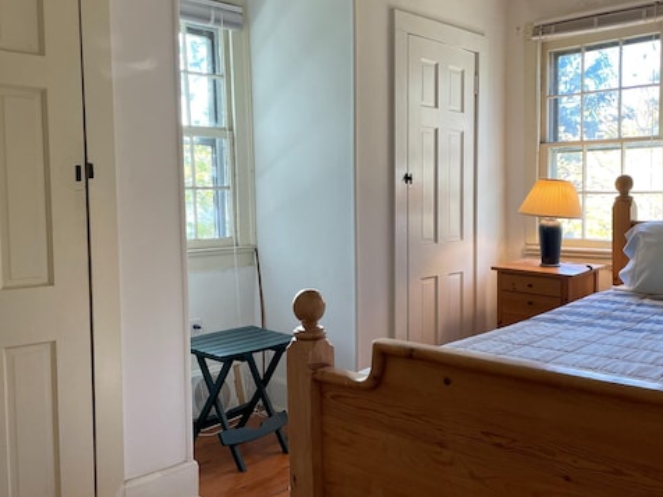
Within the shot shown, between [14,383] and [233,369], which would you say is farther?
[233,369]

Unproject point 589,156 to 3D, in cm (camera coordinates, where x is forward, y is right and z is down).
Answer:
(379, 151, -54)

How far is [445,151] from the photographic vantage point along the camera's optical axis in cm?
365

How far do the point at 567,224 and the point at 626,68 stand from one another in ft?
3.09

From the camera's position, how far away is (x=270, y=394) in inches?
142

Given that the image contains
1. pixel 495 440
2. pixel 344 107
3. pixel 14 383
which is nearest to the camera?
pixel 495 440

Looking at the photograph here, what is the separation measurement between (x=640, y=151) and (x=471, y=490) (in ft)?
9.10

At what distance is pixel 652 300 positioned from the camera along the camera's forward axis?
9.03 ft

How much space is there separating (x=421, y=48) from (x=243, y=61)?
96cm

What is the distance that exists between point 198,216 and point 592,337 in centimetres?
209

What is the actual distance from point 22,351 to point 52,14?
3.43 feet

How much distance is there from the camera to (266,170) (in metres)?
3.59

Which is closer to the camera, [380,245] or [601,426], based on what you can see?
[601,426]

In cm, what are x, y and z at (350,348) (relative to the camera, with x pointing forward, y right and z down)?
(328, 9, 50)

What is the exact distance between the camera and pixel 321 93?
3.28 metres

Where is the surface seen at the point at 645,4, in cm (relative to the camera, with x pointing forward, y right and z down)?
(342, 167, -129)

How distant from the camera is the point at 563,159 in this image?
3.91 m

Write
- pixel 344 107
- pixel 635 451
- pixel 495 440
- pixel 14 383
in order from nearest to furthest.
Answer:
pixel 635 451 < pixel 495 440 < pixel 14 383 < pixel 344 107

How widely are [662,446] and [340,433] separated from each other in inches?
31.5

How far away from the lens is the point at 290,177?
3.48m

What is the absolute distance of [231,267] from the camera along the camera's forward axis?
141 inches

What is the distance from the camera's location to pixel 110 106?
7.36 ft
